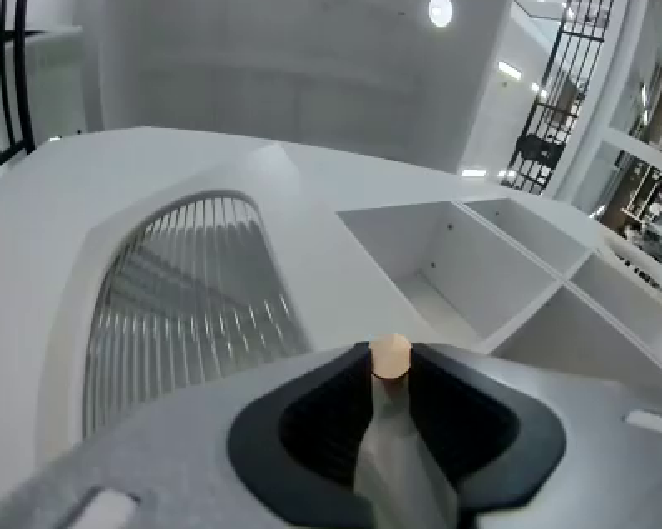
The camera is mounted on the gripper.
The distance from the camera to the surface at (386, 385) is 0.11 meters.
Between the surface at (230, 168) and the surface at (296, 34), the one closer to the camera is the surface at (230, 168).
Along the camera's viewing axis, the surface at (584, 103) is 2.00 meters out.
Out of the surface at (446, 45) and the surface at (192, 44), closest to the camera is the surface at (192, 44).
The surface at (313, 60) sits 3.40 meters from the camera.
Measured point to point, the surface at (386, 385) and the surface at (192, 44) are 4.67 meters apart.
